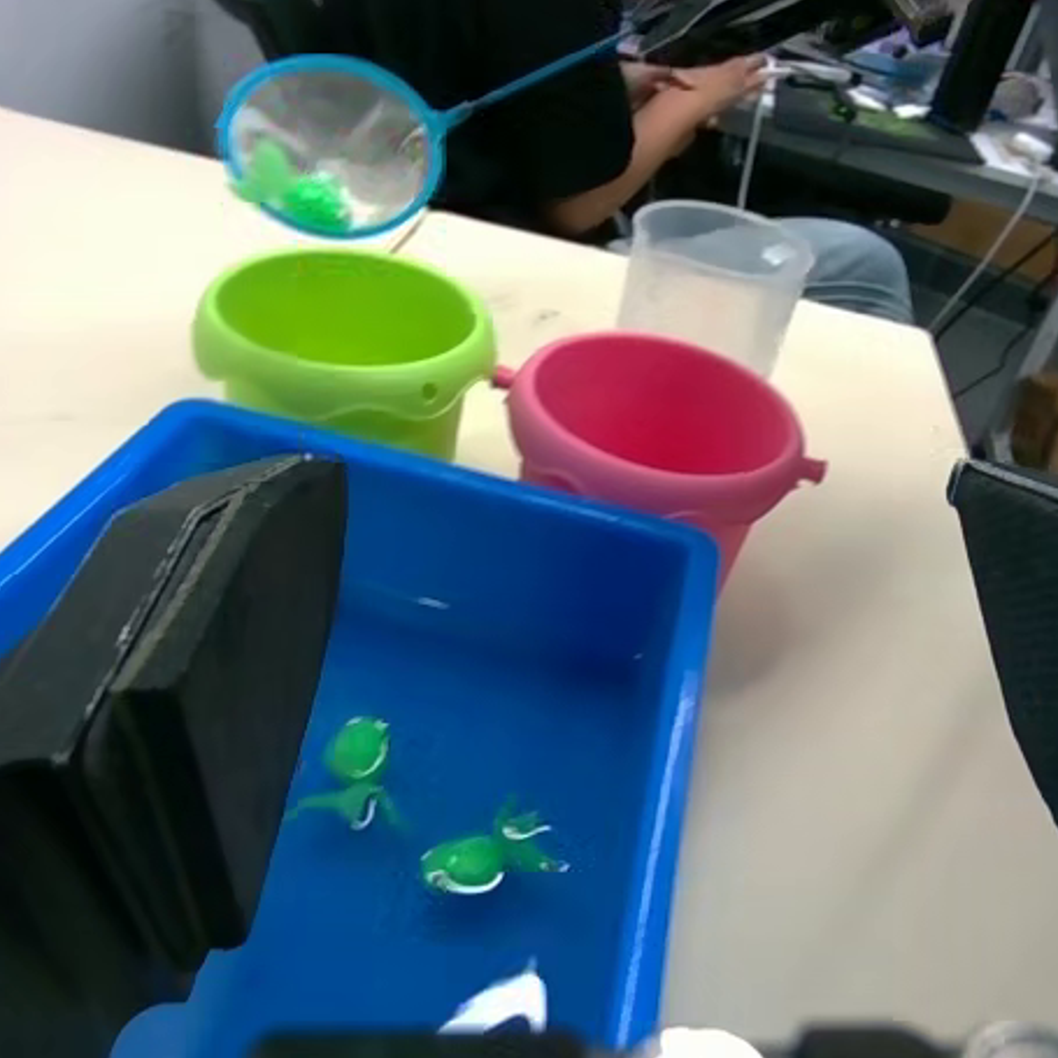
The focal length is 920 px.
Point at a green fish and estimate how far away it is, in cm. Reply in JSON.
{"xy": [473, 863], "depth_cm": 22.8}
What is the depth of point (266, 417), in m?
0.294
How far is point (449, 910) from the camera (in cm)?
22.3
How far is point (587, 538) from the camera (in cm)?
28.1
